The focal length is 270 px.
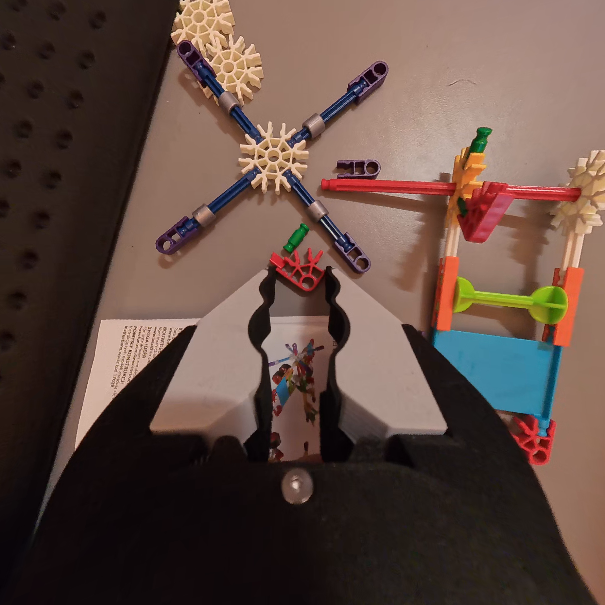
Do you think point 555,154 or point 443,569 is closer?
point 443,569

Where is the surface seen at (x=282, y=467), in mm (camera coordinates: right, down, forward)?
(-4, 31, 53)

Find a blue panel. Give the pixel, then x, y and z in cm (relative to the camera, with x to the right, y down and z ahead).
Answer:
(493,372), at (9.9, 3.6, 14.4)

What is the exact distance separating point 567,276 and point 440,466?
129 millimetres

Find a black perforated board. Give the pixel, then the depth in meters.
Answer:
(45, 182), 0.141 meters

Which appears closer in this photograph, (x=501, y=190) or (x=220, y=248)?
(x=501, y=190)

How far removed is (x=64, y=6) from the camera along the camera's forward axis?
139 millimetres

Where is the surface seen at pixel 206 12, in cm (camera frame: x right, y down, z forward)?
(-5.5, -16.6, 15.2)

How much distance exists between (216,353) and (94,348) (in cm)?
12.5

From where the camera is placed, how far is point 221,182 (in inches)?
6.21

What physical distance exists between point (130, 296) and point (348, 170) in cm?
14.7

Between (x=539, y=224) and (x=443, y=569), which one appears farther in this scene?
(x=539, y=224)

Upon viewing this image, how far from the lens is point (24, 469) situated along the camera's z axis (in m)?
0.151

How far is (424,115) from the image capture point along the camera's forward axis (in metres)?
0.152

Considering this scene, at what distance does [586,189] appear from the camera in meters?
0.124

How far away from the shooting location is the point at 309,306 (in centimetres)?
15.6

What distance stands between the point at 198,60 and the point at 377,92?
0.329ft

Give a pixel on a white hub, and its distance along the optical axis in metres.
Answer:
(274, 162), 0.146 metres

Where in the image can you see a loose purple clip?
(358,168)

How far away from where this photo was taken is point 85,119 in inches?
5.50

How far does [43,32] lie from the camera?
0.140 meters

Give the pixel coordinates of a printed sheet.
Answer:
[116, 351]

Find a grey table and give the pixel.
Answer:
(433, 40)
